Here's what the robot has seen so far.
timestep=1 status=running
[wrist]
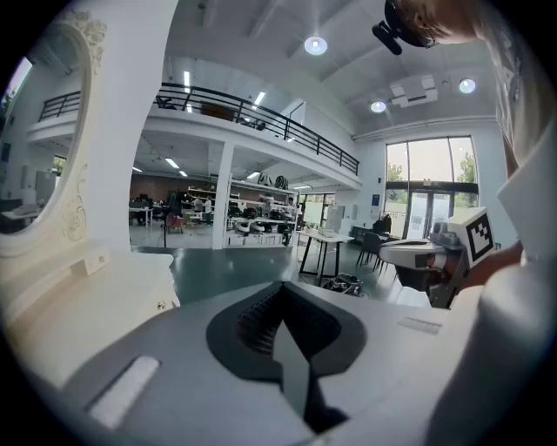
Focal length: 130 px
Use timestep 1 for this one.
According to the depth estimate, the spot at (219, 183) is 2.44 metres from the camera.
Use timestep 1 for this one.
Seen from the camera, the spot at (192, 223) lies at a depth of 4.58 metres.
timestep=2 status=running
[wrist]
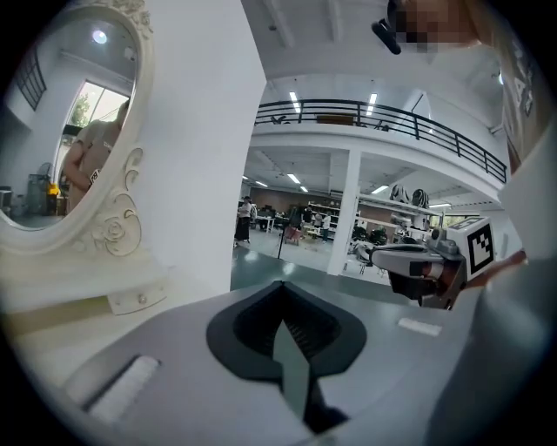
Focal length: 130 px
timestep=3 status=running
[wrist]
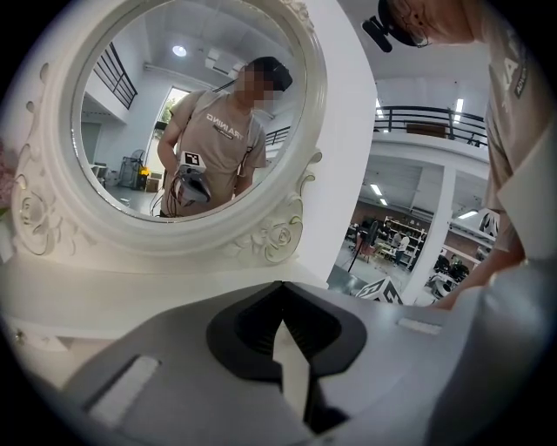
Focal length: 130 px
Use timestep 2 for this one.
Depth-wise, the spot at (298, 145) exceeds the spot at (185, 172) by 1.91 metres.
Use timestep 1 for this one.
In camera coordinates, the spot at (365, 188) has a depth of 4.70 metres.
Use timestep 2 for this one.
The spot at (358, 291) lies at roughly 1.75 metres from the camera.
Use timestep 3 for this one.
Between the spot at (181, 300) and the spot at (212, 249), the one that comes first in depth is the spot at (181, 300).
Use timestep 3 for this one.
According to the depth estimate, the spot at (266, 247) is 0.30 metres from the camera.
